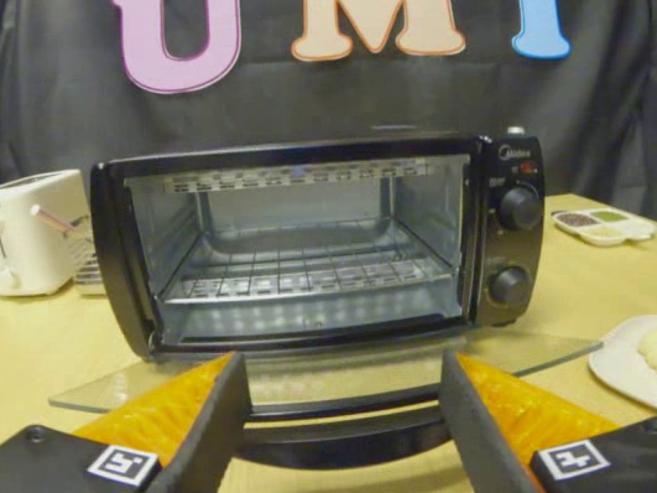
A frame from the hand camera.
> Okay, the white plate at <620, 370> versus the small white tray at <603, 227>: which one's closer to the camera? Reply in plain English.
Of the white plate at <620, 370> and the small white tray at <603, 227>, nearest the camera position is the white plate.
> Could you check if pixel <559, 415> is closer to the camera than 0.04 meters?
No.
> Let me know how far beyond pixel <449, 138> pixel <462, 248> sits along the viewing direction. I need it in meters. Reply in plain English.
The camera's distance to pixel <462, 248> is greater than its distance to pixel <449, 138> by 0.040 meters.
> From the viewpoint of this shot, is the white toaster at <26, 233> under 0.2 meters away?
No.
